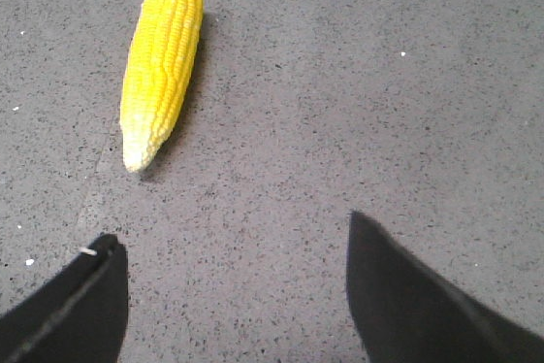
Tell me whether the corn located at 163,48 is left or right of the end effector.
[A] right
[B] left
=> [B]
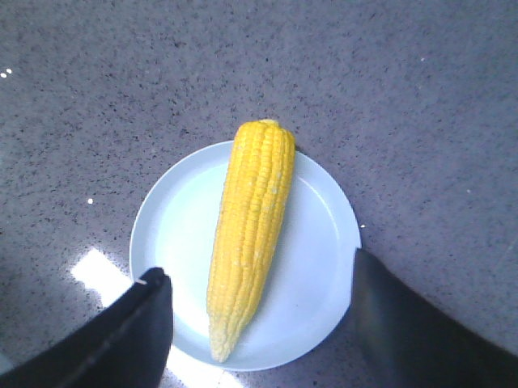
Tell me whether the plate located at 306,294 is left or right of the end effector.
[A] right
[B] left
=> [A]
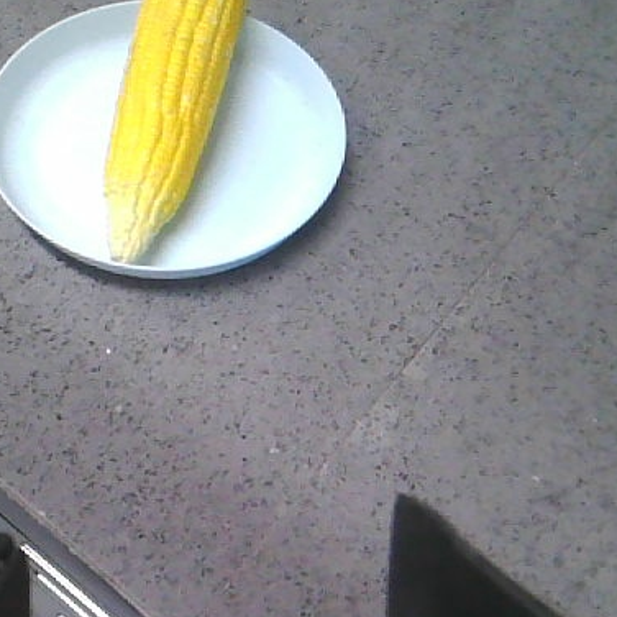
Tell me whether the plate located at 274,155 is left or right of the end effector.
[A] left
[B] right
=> [B]
